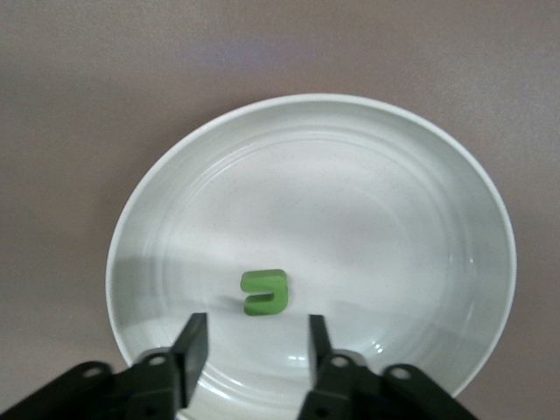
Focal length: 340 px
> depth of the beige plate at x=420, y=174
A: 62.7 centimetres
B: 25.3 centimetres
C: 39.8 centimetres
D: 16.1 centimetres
D
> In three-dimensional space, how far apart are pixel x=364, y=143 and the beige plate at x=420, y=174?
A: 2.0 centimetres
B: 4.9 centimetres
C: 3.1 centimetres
C
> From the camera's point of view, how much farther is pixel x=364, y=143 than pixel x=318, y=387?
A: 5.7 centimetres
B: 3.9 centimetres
A
